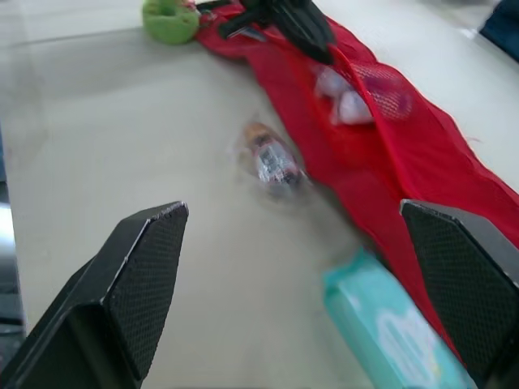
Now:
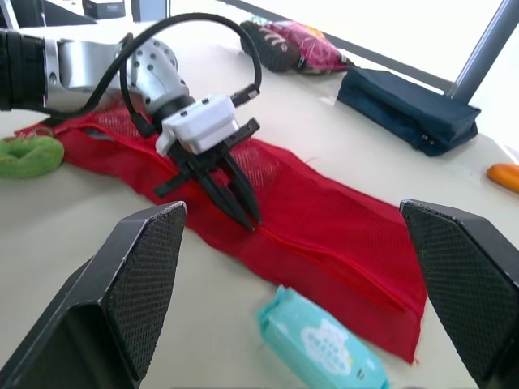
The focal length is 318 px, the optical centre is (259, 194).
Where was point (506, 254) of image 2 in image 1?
on the gripper
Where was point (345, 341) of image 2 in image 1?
[435, 346]
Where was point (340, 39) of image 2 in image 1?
out of view
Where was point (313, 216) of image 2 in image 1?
[421, 173]
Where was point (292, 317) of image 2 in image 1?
[370, 294]
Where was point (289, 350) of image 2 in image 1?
[355, 332]
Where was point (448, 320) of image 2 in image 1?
on the gripper
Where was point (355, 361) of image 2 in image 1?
[444, 377]
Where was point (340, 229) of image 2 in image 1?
[454, 198]
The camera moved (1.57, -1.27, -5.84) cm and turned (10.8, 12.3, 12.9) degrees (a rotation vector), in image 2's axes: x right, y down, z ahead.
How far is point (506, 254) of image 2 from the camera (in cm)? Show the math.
Match in image 1: it moves with the camera, so can't triangulate
Depth by eye ≈ 6.5 cm
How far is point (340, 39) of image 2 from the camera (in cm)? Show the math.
Match in image 1: out of view, so can't triangulate
Depth by eye ≈ 88.9 cm
